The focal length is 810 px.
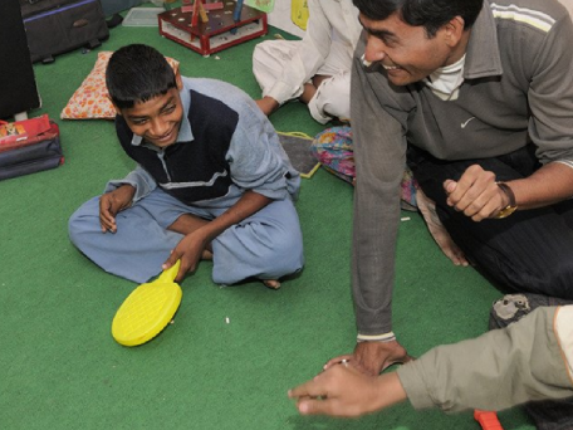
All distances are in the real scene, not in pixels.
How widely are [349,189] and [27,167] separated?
1.20 m

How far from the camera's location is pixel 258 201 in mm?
2422

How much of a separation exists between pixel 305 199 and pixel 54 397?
1135 millimetres

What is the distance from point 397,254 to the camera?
2.61 meters

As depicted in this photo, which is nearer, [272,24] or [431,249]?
[431,249]

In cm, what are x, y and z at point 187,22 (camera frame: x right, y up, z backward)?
(-47, 91, -379)

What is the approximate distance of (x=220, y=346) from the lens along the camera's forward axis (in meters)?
2.28

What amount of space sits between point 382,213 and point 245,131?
483 millimetres

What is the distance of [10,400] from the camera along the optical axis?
2118 mm

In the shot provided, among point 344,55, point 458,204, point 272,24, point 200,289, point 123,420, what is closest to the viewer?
point 458,204

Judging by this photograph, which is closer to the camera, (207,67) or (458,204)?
(458,204)

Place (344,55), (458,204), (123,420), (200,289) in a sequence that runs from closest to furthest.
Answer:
(458,204), (123,420), (200,289), (344,55)

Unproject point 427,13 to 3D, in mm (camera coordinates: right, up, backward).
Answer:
(294, 421, -1686)

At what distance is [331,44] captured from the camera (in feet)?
10.9

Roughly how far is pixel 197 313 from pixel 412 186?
2.78ft

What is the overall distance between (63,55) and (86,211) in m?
1.56

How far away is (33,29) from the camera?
3656 mm

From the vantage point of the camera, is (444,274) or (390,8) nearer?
(390,8)

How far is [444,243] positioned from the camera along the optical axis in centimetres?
259

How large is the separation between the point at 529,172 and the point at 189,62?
1906 mm

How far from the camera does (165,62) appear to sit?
2.12 m

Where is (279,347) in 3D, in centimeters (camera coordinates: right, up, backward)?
(-2, -37, -227)

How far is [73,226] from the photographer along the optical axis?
2.51m
